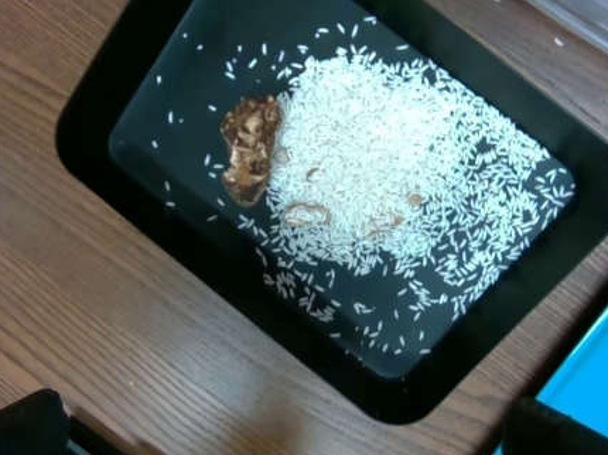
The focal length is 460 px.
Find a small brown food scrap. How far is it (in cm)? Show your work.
Pixel: (252, 120)
Endpoints: (235, 201), (255, 100)
Span in pixels = √((255 − 235)² + (201 − 100)²) = 103 px
Physical span ≈ 5.9 cm
Depth = focal length × physical span / span in pixels = 460 × 5.9 / 103 = 26.3 cm
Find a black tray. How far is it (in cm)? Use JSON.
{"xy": [396, 389], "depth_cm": 28.7}
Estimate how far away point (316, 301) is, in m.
0.293
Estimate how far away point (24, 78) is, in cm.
30.3
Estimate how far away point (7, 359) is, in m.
0.343
